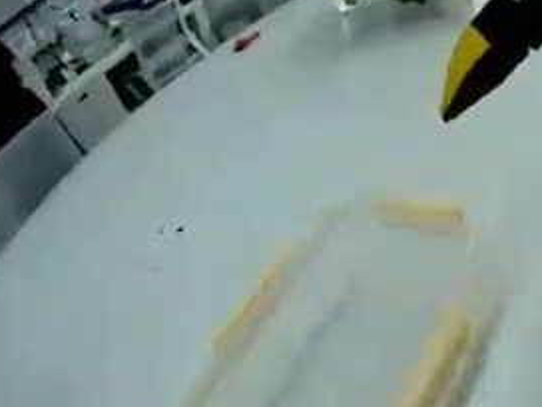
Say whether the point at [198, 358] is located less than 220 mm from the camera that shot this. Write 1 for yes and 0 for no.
0

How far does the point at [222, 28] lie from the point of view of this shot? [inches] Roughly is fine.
92 in

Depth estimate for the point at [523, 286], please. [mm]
231 mm

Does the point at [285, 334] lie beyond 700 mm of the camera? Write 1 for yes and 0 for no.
0

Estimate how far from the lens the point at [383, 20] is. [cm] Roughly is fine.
73 cm

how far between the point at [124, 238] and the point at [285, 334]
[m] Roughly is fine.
0.32 m

